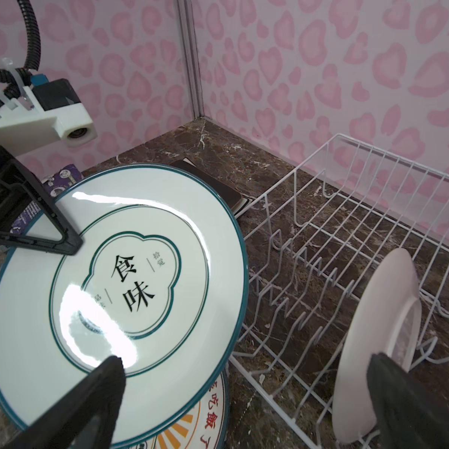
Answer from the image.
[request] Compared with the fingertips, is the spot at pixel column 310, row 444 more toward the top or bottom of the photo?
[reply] The spot at pixel column 310, row 444 is closer to the bottom edge than the fingertips.
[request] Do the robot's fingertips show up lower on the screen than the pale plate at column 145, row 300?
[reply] Yes.
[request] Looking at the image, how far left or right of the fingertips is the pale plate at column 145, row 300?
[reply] That's 77 mm to the left.
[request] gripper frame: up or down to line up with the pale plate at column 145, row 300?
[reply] Shift down.
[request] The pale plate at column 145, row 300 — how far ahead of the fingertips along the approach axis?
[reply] Roughly 93 mm ahead of the tips.
